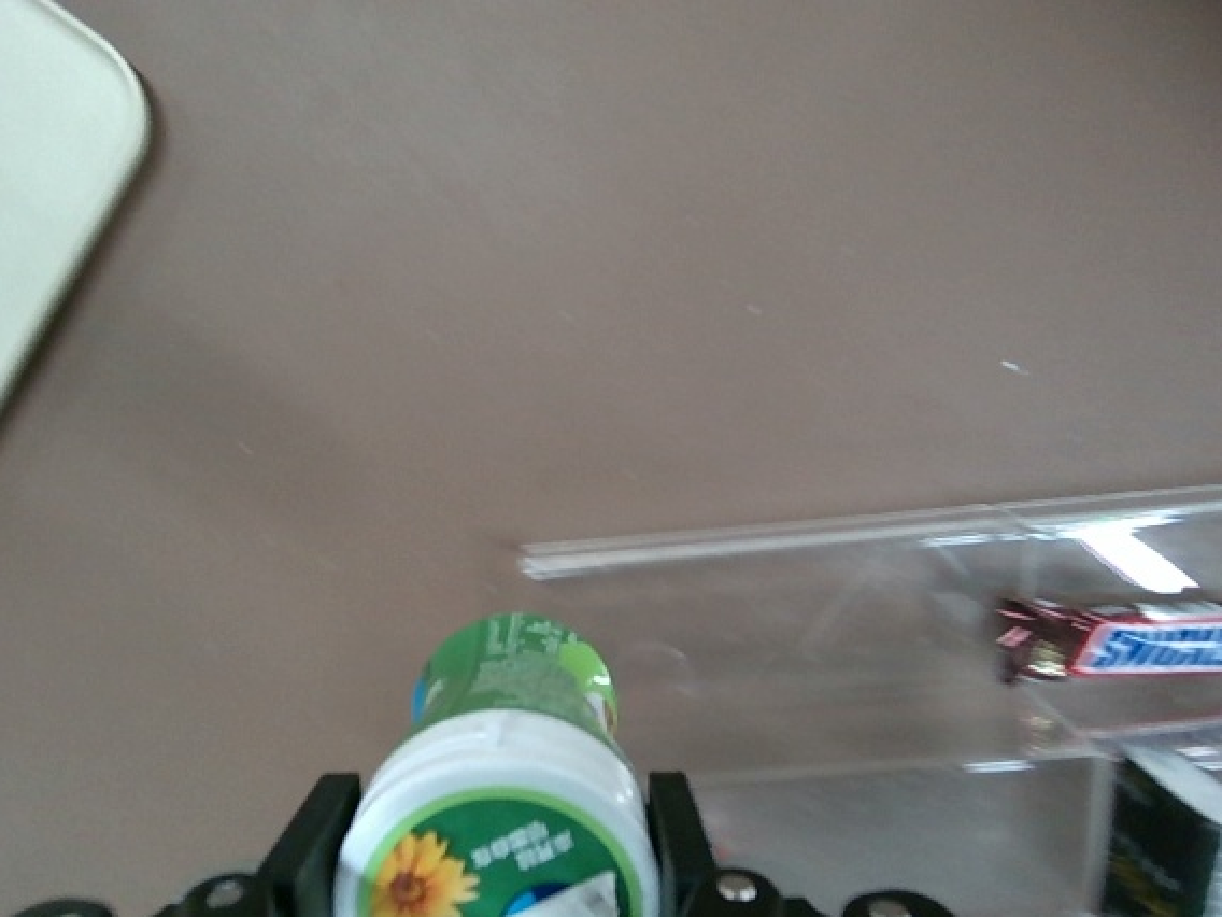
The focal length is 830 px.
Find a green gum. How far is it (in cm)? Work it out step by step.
Position in the image: (498, 866)
Endpoints: (351, 823), (646, 823)
Size in the image = 646 - 351 = 295 px
True size ~ 4.7 cm
Distance = focal length * true size / size in the image = 830 * 4.7 / 295 = 13.2 cm
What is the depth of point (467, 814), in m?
0.13
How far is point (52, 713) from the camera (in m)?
0.43
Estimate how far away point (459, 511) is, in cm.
40.7
